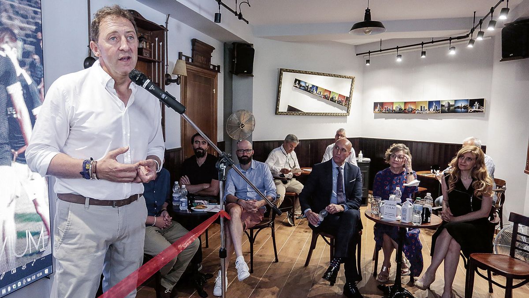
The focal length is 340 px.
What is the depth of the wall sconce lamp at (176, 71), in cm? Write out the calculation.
Opposite edges: (185, 61), (165, 85)
Actual size: about 38.9 cm
Size in pixels = sqrt((185 - 165)^2 + (85 - 61)^2) = 31 px
Depth = focal length * actual size / size in pixels = 340 * 38.9 / 31 = 426.6 cm
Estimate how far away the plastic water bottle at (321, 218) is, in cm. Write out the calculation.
Opposite edges: (326, 210), (314, 226)
Actual size: about 19.4 cm
Size in pixels = sqrt((326 - 314)^2 + (226 - 210)^2) = 20 px
Depth = focal length * actual size / size in pixels = 340 * 19.4 / 20 = 329.8 cm
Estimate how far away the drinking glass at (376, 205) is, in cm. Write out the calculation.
Opposite edges: (376, 196), (375, 214)
Actual size: about 16.2 cm
Size in pixels = sqrt((376 - 375)^2 + (214 - 196)^2) = 18 px
Depth = focal length * actual size / size in pixels = 340 * 16.2 / 18 = 306.0 cm
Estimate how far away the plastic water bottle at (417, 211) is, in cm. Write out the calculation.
Opposite edges: (418, 198), (416, 225)
Actual size: about 22.2 cm
Size in pixels = sqrt((418 - 416)^2 + (225 - 198)^2) = 27 px
Depth = focal length * actual size / size in pixels = 340 * 22.2 / 27 = 279.6 cm
